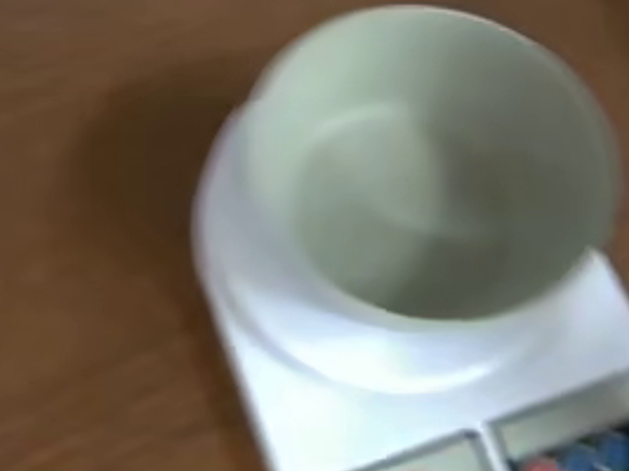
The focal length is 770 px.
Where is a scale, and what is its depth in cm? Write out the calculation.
Pixel: (441, 434)
Edges: (248, 414), (616, 276)
Apparent size = √((616 − 248)² + (414 − 276)²) = 393 px
Actual size ≈ 15.5 cm
Depth = focal length × actual size ÷ apparent size = 770 × 15.5 ÷ 393 = 30.4 cm
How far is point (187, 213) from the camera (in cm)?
33.8
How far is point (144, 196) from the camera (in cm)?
34.1
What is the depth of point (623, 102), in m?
0.363
